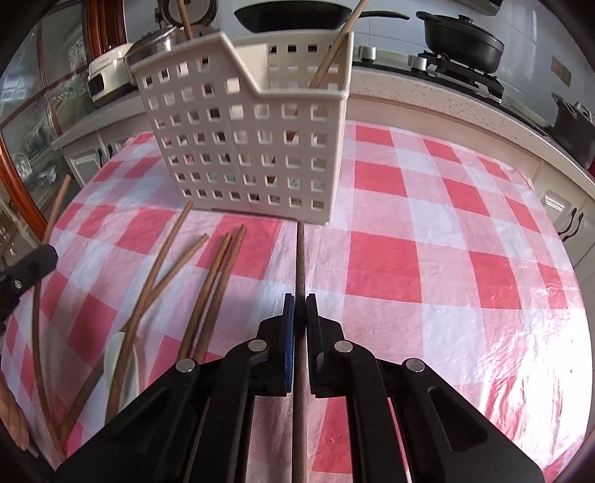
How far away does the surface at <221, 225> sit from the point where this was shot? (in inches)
7.6

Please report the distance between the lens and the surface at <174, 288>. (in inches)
6.0

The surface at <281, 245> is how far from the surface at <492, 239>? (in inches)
8.3

